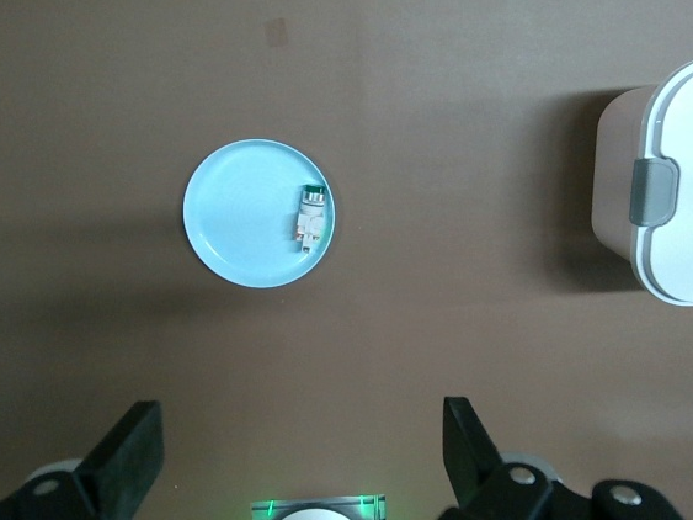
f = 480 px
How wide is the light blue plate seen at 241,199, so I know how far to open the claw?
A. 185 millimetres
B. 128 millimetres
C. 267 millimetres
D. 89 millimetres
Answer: A. 185 millimetres
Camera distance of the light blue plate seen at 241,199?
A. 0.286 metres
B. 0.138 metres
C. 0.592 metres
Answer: C. 0.592 metres
